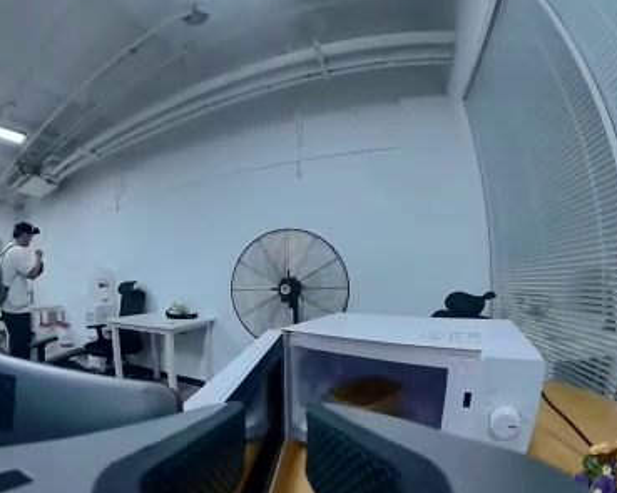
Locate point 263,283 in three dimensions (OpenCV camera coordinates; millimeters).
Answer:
(-296, 242, 1628)

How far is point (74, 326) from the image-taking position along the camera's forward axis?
2604 mm

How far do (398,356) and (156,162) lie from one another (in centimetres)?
319.6

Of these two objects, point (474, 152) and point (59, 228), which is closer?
point (474, 152)

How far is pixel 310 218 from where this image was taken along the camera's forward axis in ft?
6.804

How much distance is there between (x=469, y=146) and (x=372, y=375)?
1873 mm

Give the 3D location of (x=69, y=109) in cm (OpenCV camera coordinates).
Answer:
(-297.8, -187.4, 224.2)

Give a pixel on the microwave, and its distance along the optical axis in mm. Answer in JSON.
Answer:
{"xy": [450, 358], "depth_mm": 308}

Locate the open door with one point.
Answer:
[246,390]

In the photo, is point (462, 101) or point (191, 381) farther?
point (191, 381)

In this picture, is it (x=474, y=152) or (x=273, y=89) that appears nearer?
(x=474, y=152)

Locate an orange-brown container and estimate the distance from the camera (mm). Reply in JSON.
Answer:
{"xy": [375, 390], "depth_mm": 505}

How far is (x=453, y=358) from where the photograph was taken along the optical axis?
0.305 metres

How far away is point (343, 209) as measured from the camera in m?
2.017

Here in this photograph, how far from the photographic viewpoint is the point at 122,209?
8.689ft

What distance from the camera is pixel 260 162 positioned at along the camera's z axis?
7.472 feet

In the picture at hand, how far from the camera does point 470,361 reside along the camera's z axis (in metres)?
0.289

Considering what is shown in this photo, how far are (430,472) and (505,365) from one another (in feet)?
1.002

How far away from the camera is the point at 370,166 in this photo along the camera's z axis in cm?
203.1

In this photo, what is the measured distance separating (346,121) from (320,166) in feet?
1.616
